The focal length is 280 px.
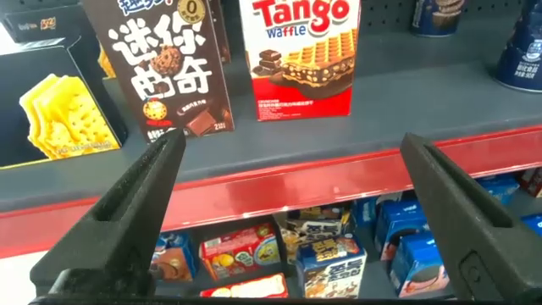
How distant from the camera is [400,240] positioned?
503 millimetres

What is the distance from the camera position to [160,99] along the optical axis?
252mm

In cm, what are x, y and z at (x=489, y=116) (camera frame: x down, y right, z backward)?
(-3.8, 21.7, -27.3)

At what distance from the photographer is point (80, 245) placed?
0.229ft

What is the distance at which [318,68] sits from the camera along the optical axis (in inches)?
10.14

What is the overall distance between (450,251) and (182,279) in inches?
24.77

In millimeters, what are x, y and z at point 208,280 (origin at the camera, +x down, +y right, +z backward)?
(277, -135, -613)

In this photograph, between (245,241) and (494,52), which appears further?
(245,241)

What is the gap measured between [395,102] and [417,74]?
8.2 centimetres

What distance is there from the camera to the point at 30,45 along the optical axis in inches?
8.90

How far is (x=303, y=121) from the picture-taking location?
0.955 feet

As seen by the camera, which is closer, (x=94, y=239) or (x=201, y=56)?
(x=94, y=239)

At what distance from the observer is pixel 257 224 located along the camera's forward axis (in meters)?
0.60

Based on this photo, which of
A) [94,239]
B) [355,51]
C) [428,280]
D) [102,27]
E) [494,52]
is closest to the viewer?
[94,239]

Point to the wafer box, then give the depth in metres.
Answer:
(301, 55), 0.251 metres

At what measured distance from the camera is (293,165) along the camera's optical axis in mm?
243

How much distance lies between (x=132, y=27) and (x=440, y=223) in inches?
9.22

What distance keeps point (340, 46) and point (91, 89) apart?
0.22m
